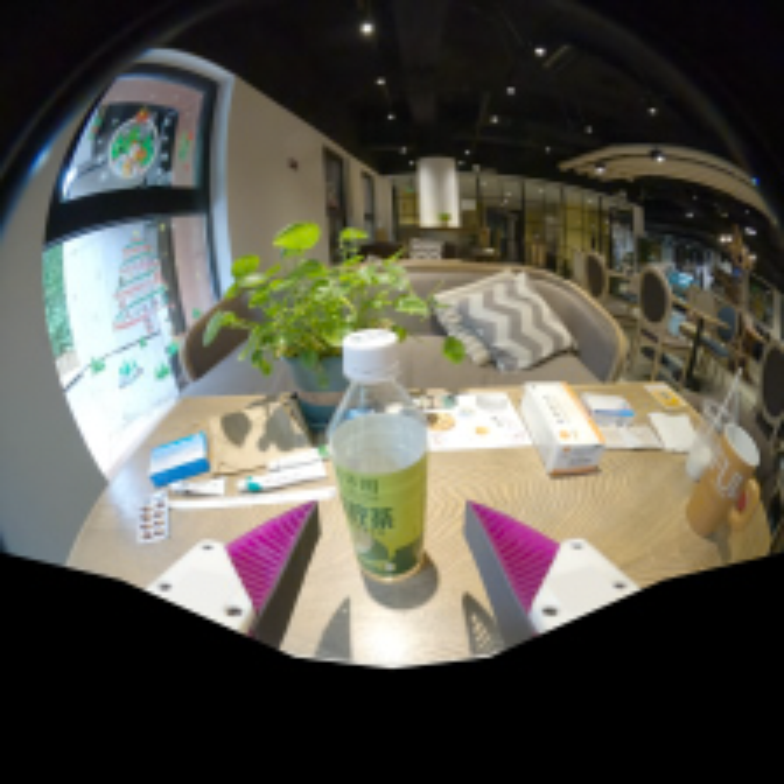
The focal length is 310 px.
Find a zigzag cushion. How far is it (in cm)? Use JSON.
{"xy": [516, 323], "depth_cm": 111.8}
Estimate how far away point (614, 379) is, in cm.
94.7
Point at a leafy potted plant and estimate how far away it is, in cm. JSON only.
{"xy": [306, 306], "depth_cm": 36.6}
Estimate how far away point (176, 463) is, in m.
0.336
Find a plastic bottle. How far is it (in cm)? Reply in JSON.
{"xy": [376, 435], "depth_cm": 16.2}
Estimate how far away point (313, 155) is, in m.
2.350
